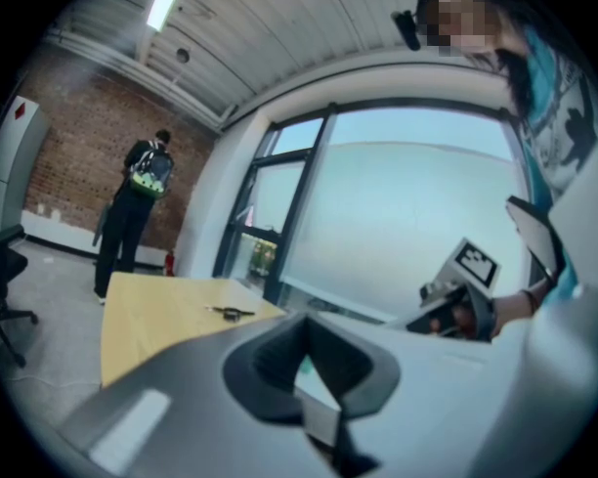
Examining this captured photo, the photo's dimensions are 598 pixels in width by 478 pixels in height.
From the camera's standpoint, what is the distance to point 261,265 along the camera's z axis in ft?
5.248

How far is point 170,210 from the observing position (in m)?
1.999

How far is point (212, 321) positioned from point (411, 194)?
4.056 feet

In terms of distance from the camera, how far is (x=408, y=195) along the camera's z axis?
2.676 feet

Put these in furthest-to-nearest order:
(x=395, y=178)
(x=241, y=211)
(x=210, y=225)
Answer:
(x=241, y=211), (x=210, y=225), (x=395, y=178)

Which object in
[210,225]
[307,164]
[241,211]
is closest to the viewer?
[307,164]

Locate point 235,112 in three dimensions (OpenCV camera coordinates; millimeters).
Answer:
(-1044, -2046, 1873)

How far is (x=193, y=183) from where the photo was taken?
2223 millimetres

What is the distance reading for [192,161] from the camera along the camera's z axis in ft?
6.840

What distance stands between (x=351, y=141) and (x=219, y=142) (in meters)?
2.387

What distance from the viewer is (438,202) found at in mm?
704

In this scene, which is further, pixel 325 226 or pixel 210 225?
pixel 210 225

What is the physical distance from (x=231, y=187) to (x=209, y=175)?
63.6 cm

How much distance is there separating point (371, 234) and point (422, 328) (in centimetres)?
90.0

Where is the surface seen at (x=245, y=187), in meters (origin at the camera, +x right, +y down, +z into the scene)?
(-0.670, -0.649, 1.746)

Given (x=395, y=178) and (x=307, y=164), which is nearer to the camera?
(x=395, y=178)

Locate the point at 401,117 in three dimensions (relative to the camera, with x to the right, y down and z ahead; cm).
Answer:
(90.5, -110.0, 92.9)

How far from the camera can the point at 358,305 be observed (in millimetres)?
855

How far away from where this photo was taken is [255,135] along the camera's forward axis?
1704mm

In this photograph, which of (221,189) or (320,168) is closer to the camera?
(320,168)

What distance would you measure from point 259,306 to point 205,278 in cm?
137.8

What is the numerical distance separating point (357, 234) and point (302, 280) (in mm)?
532

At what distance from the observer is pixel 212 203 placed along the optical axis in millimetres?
1527
